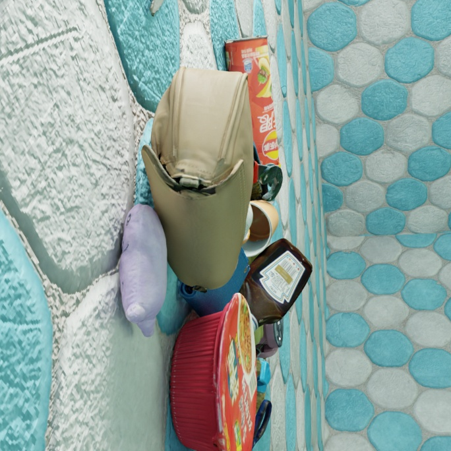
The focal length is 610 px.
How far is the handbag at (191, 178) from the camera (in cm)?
56.3
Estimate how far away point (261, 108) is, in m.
0.935
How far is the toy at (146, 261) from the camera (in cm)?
50.1
